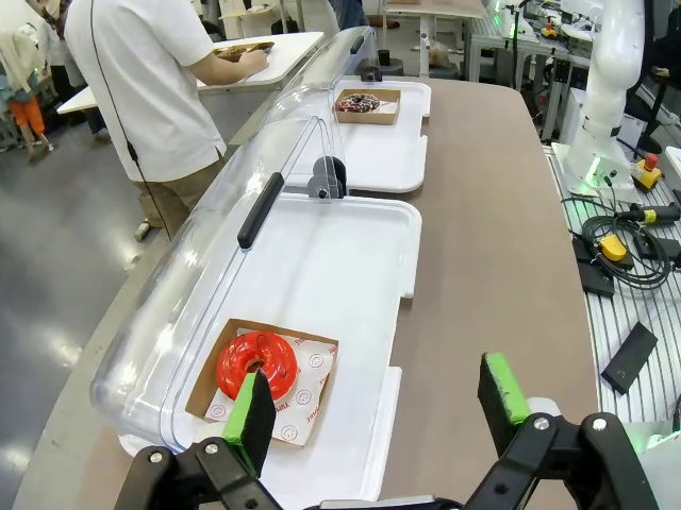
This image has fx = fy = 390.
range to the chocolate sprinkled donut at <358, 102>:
85 cm
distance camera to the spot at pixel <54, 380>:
130 cm
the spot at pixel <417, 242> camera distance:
54 cm
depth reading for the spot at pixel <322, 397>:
40 cm
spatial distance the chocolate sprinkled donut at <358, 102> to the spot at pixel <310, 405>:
70 cm
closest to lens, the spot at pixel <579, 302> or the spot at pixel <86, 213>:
The spot at pixel <579, 302>
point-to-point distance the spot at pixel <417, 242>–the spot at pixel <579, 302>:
26 cm
